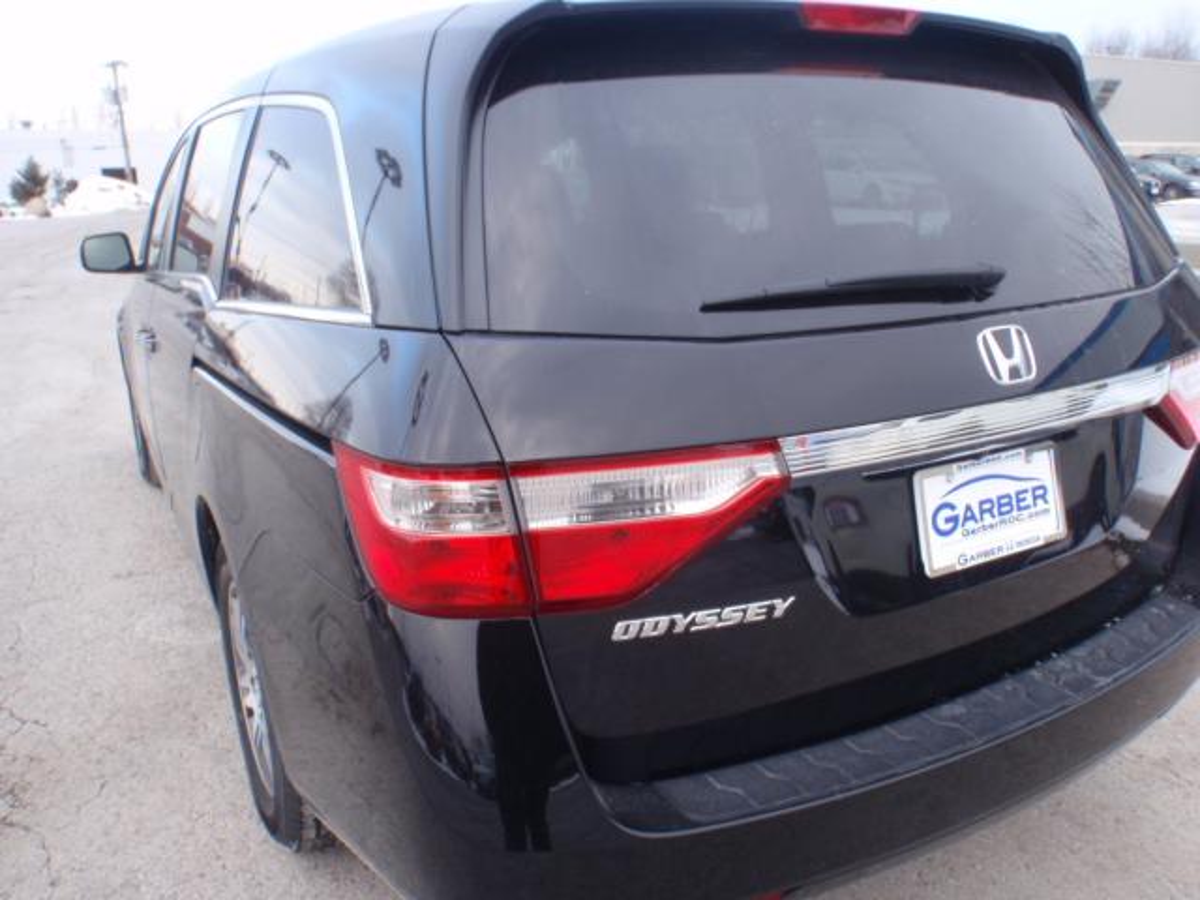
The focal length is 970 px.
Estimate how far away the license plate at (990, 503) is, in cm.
148.4
